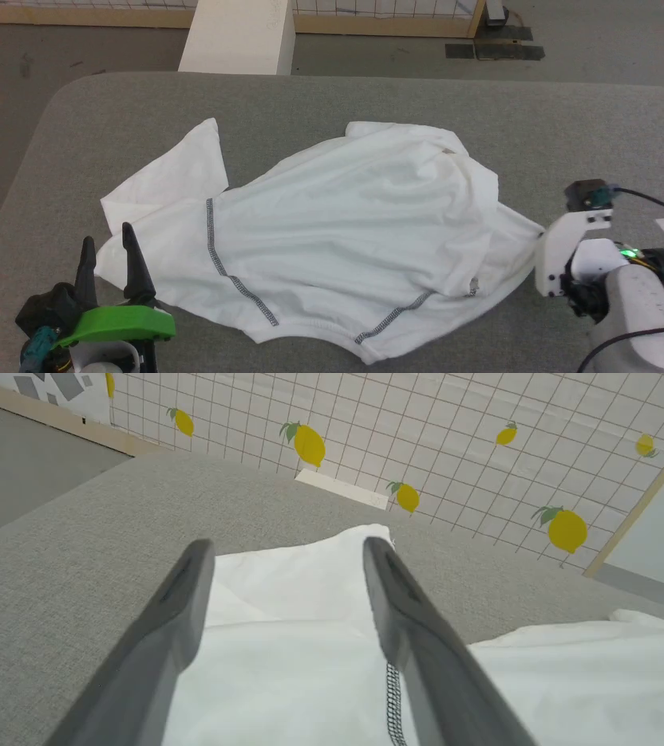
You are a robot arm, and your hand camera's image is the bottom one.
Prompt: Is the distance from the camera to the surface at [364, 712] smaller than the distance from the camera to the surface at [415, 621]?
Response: No.

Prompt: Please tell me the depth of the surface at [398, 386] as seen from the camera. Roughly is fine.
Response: Around 0.81 m.

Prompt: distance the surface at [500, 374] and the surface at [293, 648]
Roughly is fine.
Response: Around 0.75 m.

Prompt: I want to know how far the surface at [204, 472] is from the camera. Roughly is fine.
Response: Around 0.41 m.

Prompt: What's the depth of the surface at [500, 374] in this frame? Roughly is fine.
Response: Around 0.77 m.

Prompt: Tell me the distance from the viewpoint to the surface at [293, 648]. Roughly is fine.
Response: Around 0.24 m.

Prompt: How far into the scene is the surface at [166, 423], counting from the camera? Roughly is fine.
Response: Around 0.97 m.

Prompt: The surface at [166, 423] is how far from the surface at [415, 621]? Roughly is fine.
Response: Around 1.06 m.

